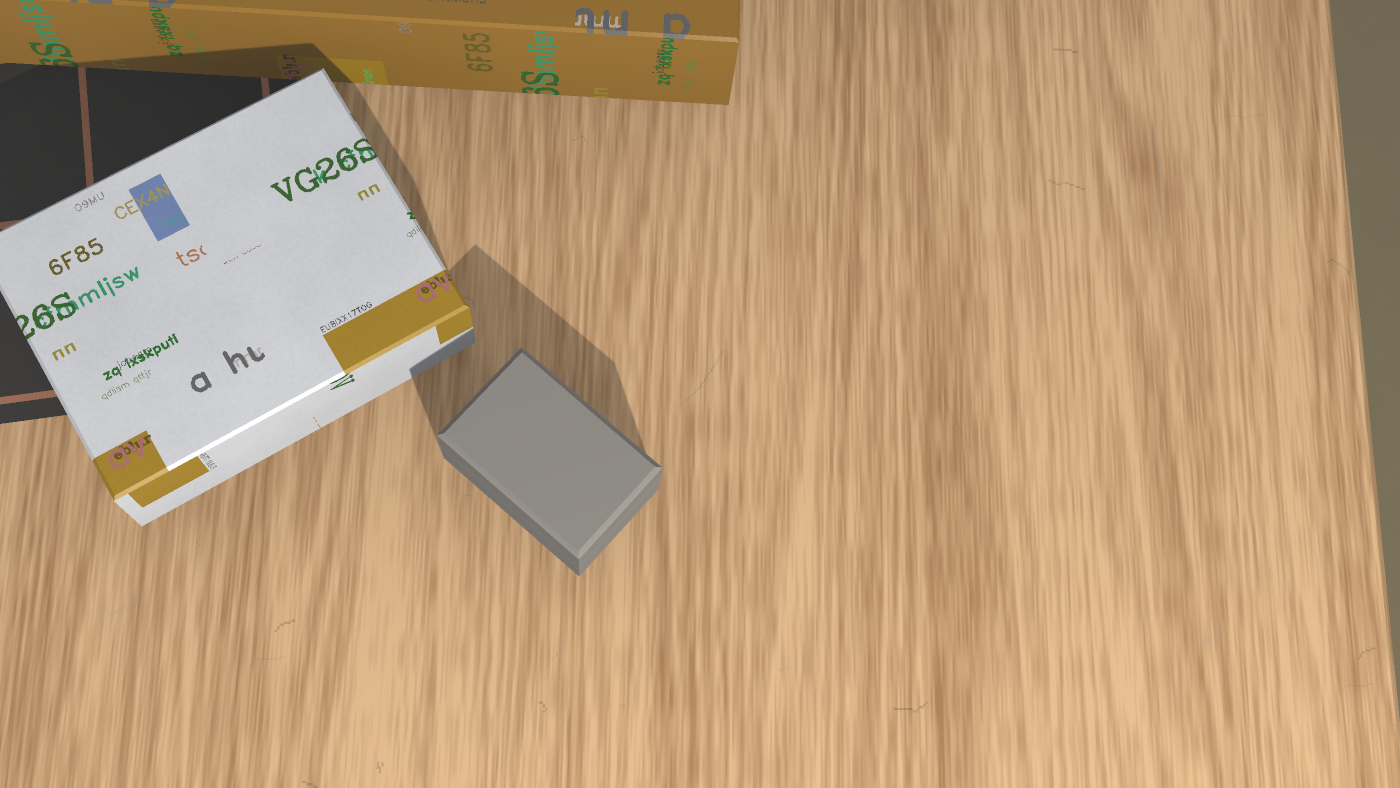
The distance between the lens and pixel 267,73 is 44 cm.
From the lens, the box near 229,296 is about 40 cm away.
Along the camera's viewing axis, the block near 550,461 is 40 cm out.
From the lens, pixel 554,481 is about 40 cm away.
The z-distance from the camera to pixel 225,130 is 41 cm.
